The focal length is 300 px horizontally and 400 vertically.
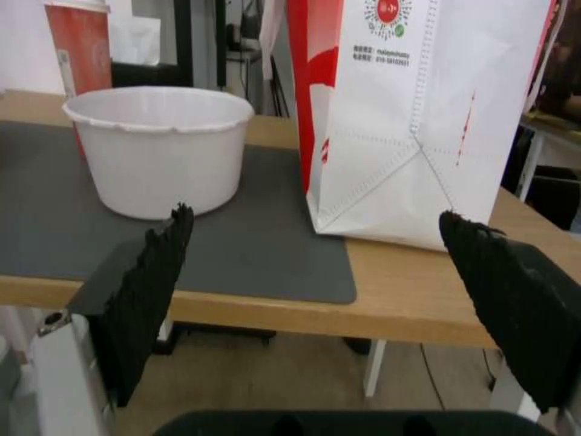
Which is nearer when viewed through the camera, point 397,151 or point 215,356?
point 397,151

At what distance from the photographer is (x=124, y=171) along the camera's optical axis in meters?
0.330

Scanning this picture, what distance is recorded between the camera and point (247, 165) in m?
0.536

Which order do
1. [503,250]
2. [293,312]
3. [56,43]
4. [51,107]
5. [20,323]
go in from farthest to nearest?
1. [20,323]
2. [51,107]
3. [56,43]
4. [293,312]
5. [503,250]

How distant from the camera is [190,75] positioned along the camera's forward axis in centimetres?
97.5

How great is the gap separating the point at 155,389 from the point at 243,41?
6.072ft

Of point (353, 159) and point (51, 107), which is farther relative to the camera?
point (51, 107)

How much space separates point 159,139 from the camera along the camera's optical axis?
31.3 cm

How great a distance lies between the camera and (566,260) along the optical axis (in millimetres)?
387

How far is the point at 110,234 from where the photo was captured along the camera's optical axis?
1.086 feet

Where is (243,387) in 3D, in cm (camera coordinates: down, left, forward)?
(48.3, 18.2, 111.7)

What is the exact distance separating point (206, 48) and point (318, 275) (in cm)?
130.5

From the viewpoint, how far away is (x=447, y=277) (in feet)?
1.092

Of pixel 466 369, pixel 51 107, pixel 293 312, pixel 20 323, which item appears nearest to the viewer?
pixel 293 312

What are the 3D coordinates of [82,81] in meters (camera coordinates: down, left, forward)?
(-0.161, 0.329, 0.458)

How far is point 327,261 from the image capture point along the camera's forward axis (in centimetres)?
33.5

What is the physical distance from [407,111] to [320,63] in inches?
4.06

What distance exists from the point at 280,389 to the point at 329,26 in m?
1.044

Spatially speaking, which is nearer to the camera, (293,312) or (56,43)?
(293,312)

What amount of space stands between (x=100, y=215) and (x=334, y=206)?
0.286 metres

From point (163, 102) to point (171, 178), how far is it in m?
0.204

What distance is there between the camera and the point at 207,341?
49.62 inches

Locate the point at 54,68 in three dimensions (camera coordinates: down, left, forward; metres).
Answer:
(-0.327, 0.692, 0.850)
